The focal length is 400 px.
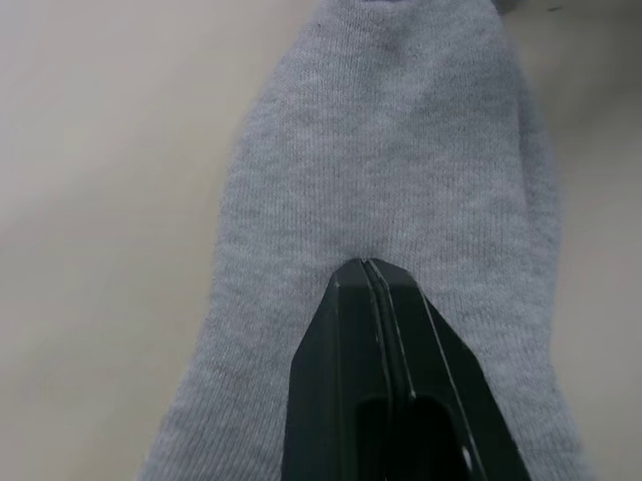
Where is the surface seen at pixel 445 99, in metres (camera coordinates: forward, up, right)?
(0.105, 0.038, 0.033)

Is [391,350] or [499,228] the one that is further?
[499,228]

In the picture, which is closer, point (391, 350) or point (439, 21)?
point (391, 350)

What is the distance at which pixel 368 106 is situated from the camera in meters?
0.106

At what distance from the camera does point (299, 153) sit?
0.331ft

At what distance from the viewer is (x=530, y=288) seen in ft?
0.296

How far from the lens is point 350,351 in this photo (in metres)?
0.062

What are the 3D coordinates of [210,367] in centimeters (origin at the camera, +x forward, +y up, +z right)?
(8.0, -2.6, -2.3)

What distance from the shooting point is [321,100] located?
0.343ft

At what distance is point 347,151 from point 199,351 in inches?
2.33

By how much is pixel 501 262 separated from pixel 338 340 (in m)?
0.050

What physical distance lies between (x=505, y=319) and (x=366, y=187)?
44 millimetres

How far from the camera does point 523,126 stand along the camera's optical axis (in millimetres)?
105

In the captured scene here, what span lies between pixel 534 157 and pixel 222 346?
91 mm

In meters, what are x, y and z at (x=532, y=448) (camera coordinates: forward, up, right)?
(0.073, -0.039, 0.039)

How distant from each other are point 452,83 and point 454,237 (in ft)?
0.140

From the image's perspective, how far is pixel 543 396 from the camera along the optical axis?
7.7cm

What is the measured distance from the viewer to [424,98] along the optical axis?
4.17 inches

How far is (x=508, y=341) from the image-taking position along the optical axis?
8.4 centimetres
